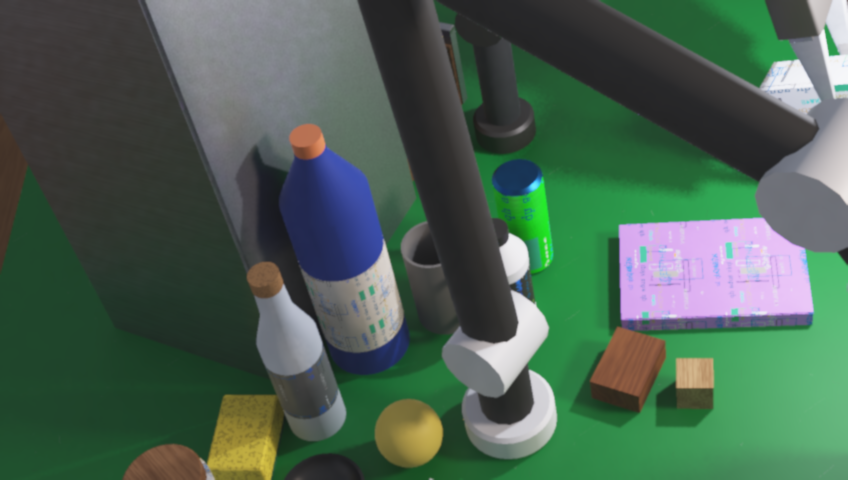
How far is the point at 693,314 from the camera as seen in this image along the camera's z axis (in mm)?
1395

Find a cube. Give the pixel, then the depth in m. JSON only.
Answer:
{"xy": [694, 383], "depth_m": 1.320}

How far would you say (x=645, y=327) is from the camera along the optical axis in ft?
4.634

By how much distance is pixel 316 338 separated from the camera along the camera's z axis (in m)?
1.302

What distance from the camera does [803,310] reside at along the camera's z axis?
137.7 cm

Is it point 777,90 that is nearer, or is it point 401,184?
point 777,90

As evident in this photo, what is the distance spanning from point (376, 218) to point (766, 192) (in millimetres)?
511

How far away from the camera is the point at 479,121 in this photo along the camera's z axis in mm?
1616

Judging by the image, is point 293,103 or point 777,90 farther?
point 777,90

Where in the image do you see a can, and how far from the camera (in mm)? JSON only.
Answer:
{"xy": [524, 208], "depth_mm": 1409}

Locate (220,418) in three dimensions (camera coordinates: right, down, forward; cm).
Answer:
(-20.7, 18.2, 137.9)

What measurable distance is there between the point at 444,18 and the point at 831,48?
499 millimetres

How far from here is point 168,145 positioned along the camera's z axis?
1.196 meters

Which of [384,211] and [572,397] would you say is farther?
[384,211]

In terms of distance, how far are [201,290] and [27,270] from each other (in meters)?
0.352

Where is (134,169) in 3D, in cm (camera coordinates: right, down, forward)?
(-26.8, -6.5, 125.5)

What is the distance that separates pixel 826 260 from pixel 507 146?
1.287ft

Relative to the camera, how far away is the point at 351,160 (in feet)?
4.692

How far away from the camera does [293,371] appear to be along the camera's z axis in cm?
130.1
